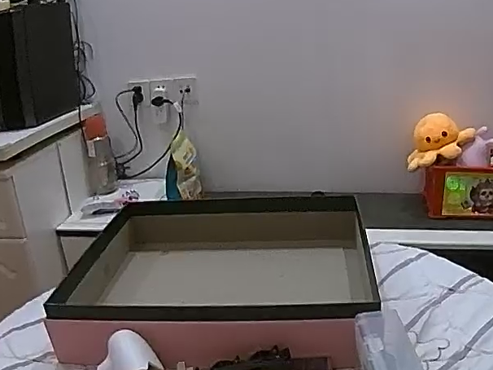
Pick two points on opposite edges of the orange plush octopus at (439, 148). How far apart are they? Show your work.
True size ≈ 14.3 cm
Edge pixels: (413, 135), (457, 157)
Size in the image = √((457 - 413)² + (157 - 135)²) = 49 px
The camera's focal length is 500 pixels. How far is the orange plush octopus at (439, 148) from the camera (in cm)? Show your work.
Depth = focal length · true size / size in the image = 500 · 14.3 / 49 = 145.9 cm
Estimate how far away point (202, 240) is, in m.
0.594
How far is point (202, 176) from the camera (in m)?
1.670
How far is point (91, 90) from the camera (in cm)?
156.7
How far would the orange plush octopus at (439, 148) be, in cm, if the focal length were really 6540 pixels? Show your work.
Depth = focal length · true size / size in the image = 6540 · 14.3 / 49 = 1908.6 cm
